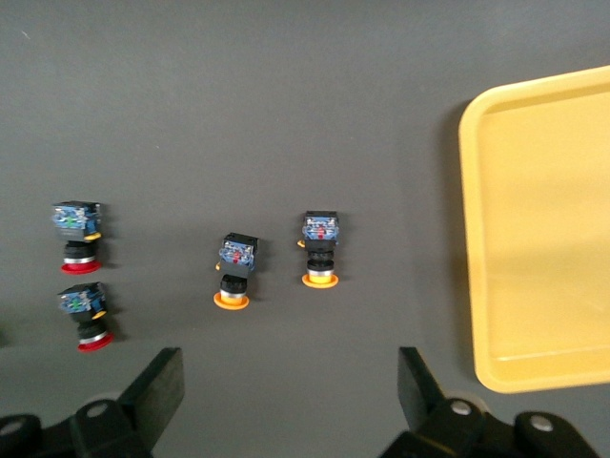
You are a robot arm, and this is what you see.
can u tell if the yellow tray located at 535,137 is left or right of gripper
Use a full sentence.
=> In this image, the yellow tray located at 535,137 sits on the gripper's right.
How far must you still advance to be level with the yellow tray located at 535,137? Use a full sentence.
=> The forward distance from the fingertips along the gripper's axis to the yellow tray located at 535,137 is 209 mm.
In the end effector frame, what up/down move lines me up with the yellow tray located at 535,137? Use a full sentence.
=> Relative to where the jaws point in the wrist view, the yellow tray located at 535,137 is 127 mm up.
